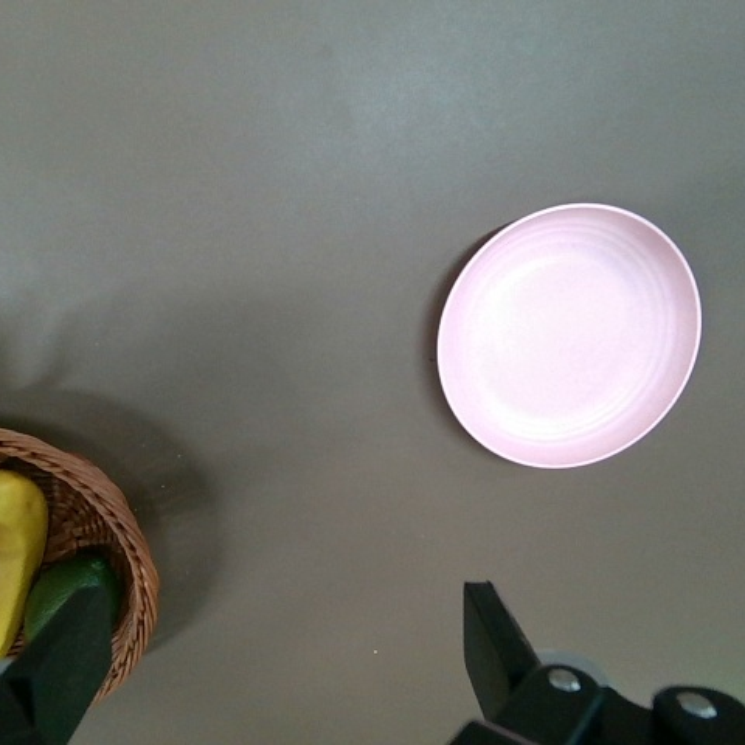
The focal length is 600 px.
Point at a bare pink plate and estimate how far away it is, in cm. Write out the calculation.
Pixel: (573, 318)
Edges: (471, 433), (666, 238)
Size in pixels = √((666 - 471)² + (433 - 238)²) = 276 px
Real size ≈ 19.6 cm
Distance = focal length × real size / size in pixels = 600 × 19.6 / 276 = 42.6 cm
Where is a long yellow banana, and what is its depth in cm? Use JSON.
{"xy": [3, 500], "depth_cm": 38.6}
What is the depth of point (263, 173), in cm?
41.7
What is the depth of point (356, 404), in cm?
46.4
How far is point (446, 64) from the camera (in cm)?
40.5
